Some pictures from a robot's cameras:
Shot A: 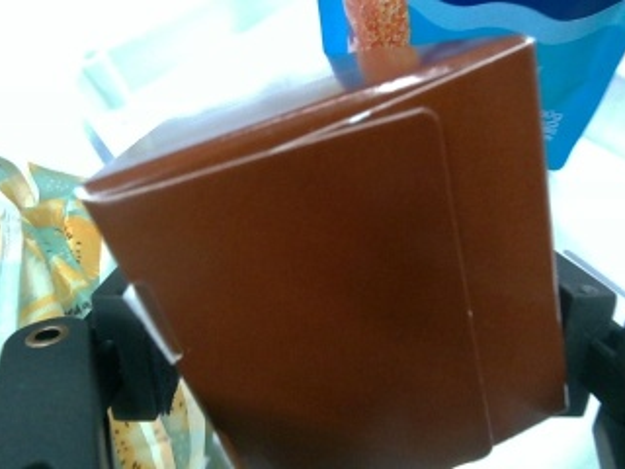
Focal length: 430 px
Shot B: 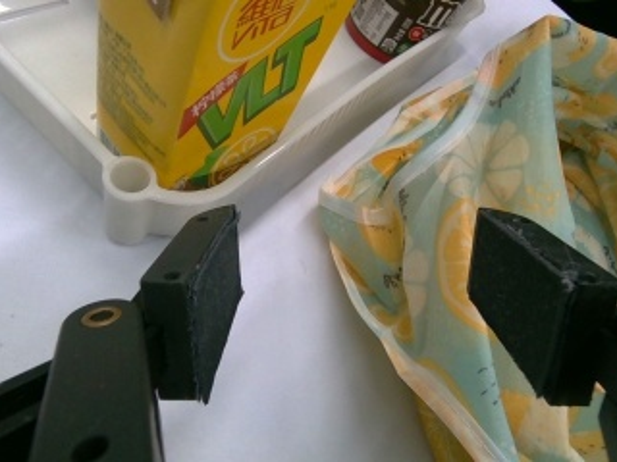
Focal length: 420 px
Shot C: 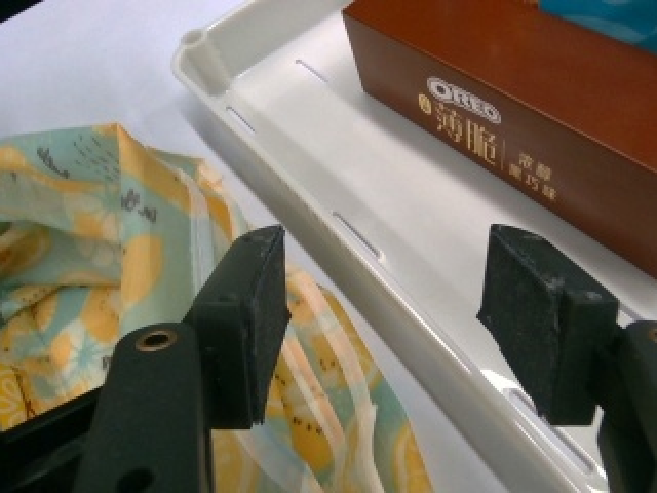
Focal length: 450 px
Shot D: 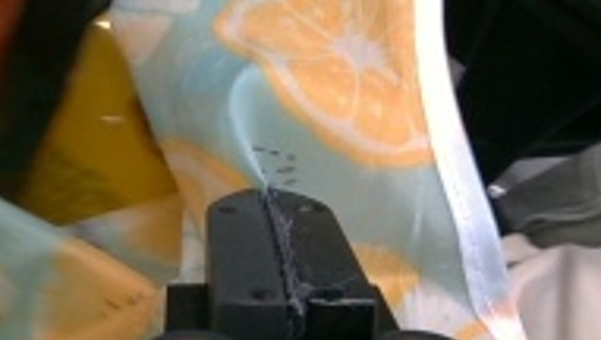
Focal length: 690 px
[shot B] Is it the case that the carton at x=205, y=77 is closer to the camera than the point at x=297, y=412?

yep

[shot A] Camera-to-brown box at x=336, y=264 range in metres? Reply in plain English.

The range from the camera to the brown box at x=336, y=264 is 0.060 metres.

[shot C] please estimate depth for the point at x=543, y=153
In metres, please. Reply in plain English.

The distance between the lens and the point at x=543, y=153 is 0.172 metres.

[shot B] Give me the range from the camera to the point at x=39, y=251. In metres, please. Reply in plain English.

The camera is separated from the point at x=39, y=251 by 0.154 metres.

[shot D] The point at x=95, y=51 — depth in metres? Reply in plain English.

From the lens, the point at x=95, y=51 is about 0.150 metres away.

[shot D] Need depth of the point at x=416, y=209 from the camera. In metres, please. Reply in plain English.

The estimated depth of the point at x=416, y=209 from the camera is 0.146 metres.

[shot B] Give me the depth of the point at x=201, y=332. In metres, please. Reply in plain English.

Looking through the camera, the point at x=201, y=332 is about 0.075 metres away.

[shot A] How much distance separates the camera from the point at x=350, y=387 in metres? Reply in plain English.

The distance between the camera and the point at x=350, y=387 comes out to 0.068 metres.

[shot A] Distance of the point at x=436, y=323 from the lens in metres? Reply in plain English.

Seen from the camera, the point at x=436, y=323 lies at a depth of 0.066 metres.

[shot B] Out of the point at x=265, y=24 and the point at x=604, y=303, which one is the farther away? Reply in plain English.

Of the point at x=265, y=24 and the point at x=604, y=303, the more distant from the viewpoint is the point at x=265, y=24.

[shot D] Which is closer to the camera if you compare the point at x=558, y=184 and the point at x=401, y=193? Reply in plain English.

For the point at x=558, y=184 versus the point at x=401, y=193, closer to the camera is the point at x=401, y=193.

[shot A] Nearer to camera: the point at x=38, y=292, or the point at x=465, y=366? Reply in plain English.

Of the point at x=465, y=366 and the point at x=38, y=292, the one nearer the lens is the point at x=465, y=366.

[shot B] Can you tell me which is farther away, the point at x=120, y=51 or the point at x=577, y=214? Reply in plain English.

Looking at the point at x=120, y=51 and the point at x=577, y=214, the one further back is the point at x=577, y=214.

